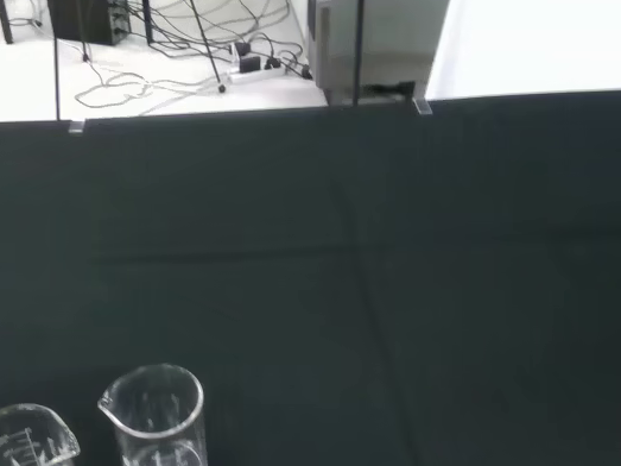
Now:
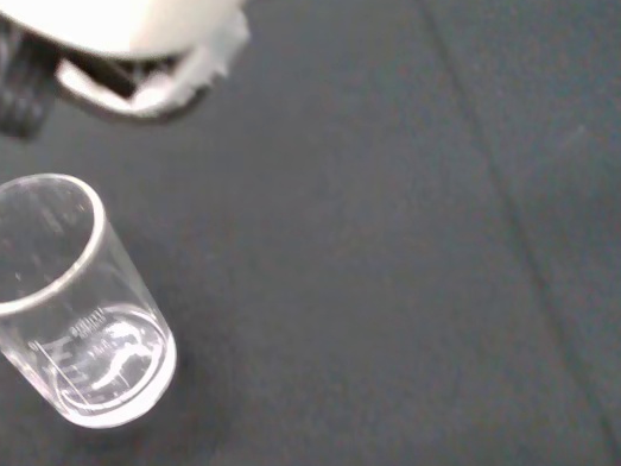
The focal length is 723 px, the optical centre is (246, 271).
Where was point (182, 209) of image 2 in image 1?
[207, 385]
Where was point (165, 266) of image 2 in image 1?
hidden
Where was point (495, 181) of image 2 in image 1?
[394, 399]
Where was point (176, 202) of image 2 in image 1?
[203, 379]
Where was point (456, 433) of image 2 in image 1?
out of view
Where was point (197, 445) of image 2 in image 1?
out of view
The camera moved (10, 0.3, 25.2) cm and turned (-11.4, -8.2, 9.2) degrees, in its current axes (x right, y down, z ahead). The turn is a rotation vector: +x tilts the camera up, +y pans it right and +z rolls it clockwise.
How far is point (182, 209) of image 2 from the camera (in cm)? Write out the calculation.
Same point in image 1: (207, 385)
Lens distortion: small
With the camera's turn undone = (207, 385) rotated by (11.4, 8.2, -9.2) degrees = (318, 237)
Parallax in x = 318 - 182 = 136 px
Pixels from centre = 318 - 246 = 72 px
Depth = (focal length * move right - pixels from centre * move ahead) / parallax = (723 * 10 - 72 * 25.2) / 136 = (7230 - 1814.4) / 136 = 5415.6 / 136 = 39.8 cm
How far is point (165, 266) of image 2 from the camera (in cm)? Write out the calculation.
Same point in image 1: hidden, so can't triangulate
Estimated depth ~ 38.1 cm
